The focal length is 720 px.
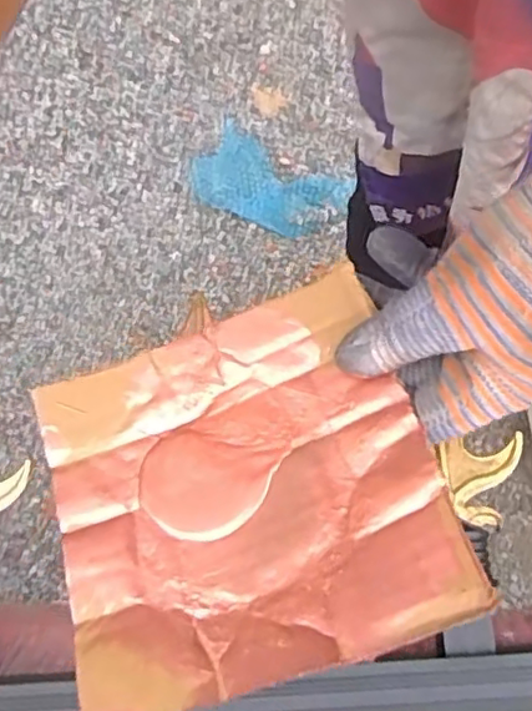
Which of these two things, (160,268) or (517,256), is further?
(160,268)

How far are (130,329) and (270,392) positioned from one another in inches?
33.03

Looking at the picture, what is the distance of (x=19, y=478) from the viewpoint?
39.5cm

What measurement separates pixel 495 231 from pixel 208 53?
113.4 centimetres

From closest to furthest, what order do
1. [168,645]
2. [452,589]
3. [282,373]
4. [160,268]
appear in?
[452,589], [168,645], [282,373], [160,268]

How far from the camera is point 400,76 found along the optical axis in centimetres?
47.1

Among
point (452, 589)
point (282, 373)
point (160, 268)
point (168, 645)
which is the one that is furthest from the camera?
point (160, 268)

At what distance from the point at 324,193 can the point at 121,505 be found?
930 millimetres

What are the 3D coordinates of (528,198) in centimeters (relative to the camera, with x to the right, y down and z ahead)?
(9.3, -5.5, 24.8)

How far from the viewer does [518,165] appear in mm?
401

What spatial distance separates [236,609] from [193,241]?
3.061 feet

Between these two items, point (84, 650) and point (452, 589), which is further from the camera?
point (84, 650)

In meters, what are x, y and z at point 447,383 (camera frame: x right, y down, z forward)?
(0.072, 0.011, 0.279)

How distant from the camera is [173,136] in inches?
47.67

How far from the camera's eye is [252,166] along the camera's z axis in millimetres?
1183

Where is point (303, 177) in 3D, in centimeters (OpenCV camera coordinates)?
(6.2, -29.3, 117.6)

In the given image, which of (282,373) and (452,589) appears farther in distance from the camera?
(282,373)

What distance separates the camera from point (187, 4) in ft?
4.24

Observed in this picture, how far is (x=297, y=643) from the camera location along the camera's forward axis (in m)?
0.26

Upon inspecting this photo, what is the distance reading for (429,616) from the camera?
9.60 inches

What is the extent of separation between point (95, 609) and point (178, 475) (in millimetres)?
61

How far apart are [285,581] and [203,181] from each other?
3.246ft

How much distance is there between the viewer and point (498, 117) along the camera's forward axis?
37.6cm
